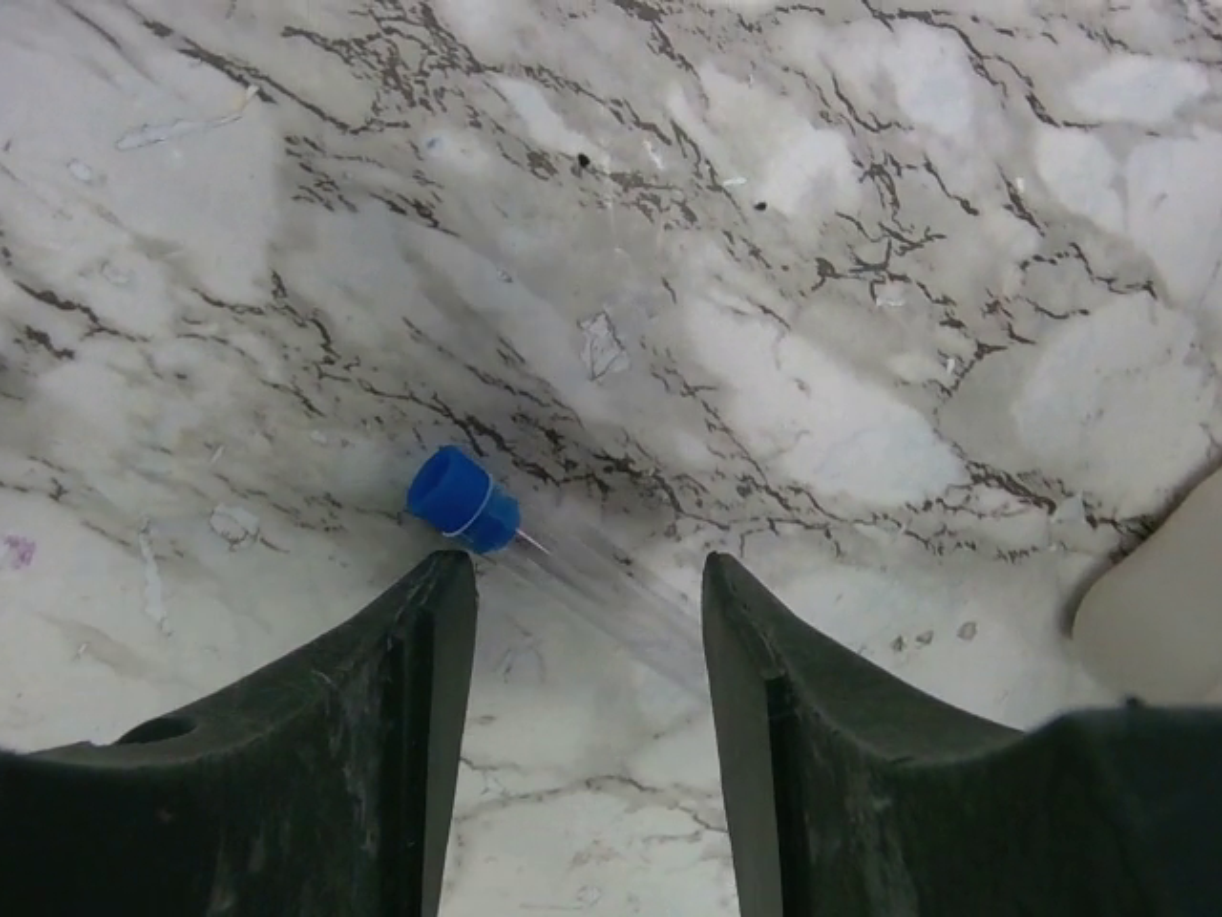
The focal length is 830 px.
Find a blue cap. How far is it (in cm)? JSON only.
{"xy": [457, 497], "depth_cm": 14.0}
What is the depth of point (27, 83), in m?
0.106
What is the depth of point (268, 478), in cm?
13.7
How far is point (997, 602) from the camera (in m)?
0.199
